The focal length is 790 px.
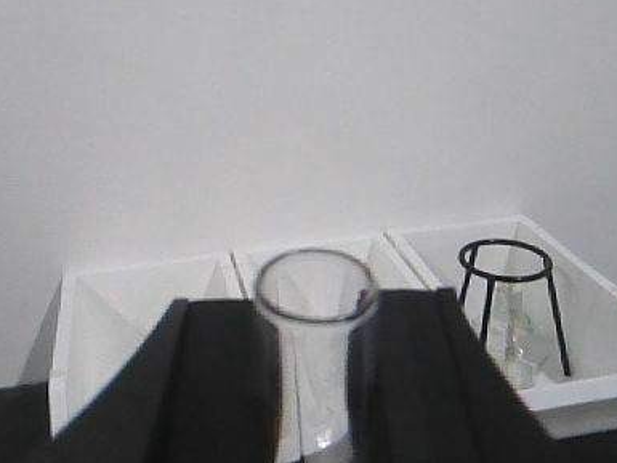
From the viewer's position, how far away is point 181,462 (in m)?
0.086

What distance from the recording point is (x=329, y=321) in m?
0.110

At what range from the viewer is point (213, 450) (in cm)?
8.7

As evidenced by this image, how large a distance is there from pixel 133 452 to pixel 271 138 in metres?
0.683

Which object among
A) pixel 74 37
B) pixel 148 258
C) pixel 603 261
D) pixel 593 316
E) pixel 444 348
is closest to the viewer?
pixel 444 348

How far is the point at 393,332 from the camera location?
0.105m

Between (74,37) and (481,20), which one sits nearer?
(74,37)

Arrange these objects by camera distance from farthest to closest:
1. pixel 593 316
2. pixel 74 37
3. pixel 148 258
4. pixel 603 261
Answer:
pixel 603 261 > pixel 148 258 > pixel 593 316 > pixel 74 37

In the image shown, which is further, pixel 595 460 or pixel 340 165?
pixel 340 165

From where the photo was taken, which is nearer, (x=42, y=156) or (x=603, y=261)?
(x=42, y=156)

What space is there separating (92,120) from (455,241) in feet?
1.270

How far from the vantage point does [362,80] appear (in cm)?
75.2

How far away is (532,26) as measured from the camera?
772 mm

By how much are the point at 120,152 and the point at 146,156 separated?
0.076ft

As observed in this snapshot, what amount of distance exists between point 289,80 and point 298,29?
0.161ft

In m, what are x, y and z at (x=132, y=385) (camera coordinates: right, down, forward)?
(-0.020, 0.018, 0.094)

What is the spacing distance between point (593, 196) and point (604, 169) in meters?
0.032

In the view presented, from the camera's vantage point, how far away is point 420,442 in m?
0.086

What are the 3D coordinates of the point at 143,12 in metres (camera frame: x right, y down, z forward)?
(-0.144, -0.191, 0.676)

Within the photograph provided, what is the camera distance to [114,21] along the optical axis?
67.4 centimetres

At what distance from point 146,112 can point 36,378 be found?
28.8 centimetres

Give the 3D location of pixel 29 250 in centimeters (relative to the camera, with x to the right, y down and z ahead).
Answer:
(-25.8, 1.7, 74.1)

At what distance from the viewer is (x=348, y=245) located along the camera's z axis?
807 millimetres
